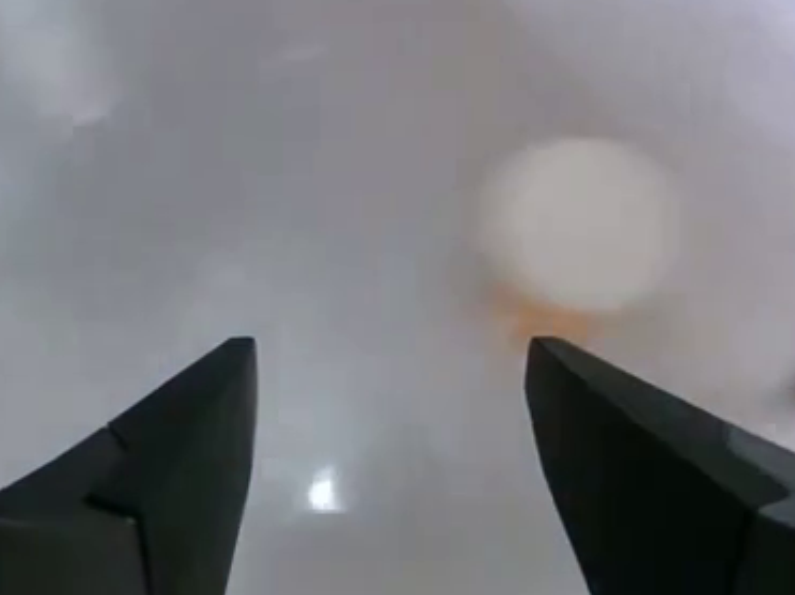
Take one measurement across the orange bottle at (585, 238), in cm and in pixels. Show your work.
Physical size ≈ 6.4 cm
Edges: (478, 238), (680, 238)
Apparent size = 680 - 478 = 202 px
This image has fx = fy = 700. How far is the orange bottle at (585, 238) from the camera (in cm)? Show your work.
Depth = focal length × physical size / apparent size = 700 × 6.4 / 202 = 22.2 cm
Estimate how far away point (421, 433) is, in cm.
21.7
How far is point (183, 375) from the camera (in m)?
0.091
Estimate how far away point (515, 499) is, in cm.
20.6
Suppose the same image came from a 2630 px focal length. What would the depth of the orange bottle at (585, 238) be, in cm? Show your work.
Depth = focal length × physical size / apparent size = 2630 × 6.4 / 202 = 83.3 cm
